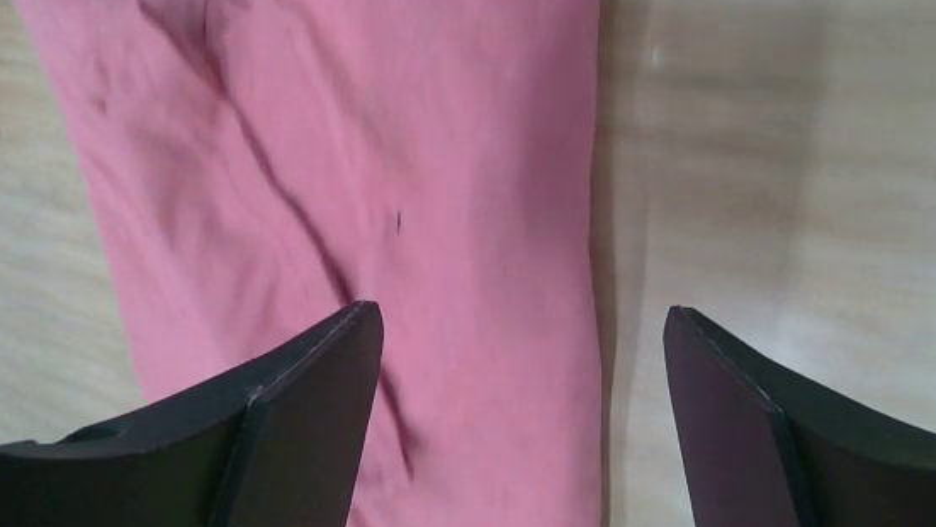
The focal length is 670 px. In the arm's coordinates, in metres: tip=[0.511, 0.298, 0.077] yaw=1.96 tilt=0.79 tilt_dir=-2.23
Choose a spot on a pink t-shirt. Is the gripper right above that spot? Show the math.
Pink t-shirt: pixel (330, 104)
Going straight down, the gripper lands at: (605, 261)
Offset right in the picture: about -0.100 m
Offset up in the picture: about 0.044 m
Picture right, in the arm's axes = (cos(yaw), sin(yaw)) = (cos(1.96), sin(1.96)) = (-0.379, 0.925)
Picture up, in the arm's axes = (-sin(yaw), cos(yaw)) = (-0.925, -0.379)
Move = offset right * picture right + offset up * picture up = -0.100 * (-0.379, 0.925) + 0.044 * (-0.925, -0.379) = (-0.003, -0.109) m
New position = tip + move = (0.511, 0.298) + (-0.003, -0.109) = (0.508, 0.189) m
Length of the move = sqrt((-0.003)^2 + (-0.109)^2) = 0.109 m
Lined up (within 0.02 m)? 0.109 >= 0.02, so no
